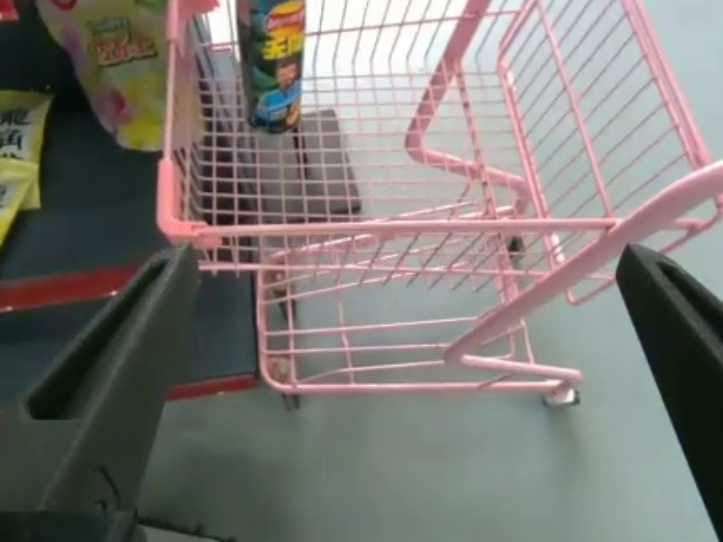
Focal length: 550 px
**Question:** Depth reading at the spot at <10, 96>?
**Answer:** That's 755 millimetres.

**Question:** What's the distance between the spot at <146, 10> and the spot at <10, 96>?
**Answer:** It comes to 282 millimetres.

**Question:** Give me the depth of the spot at <549, 439>.
**Answer:** 1099 millimetres.

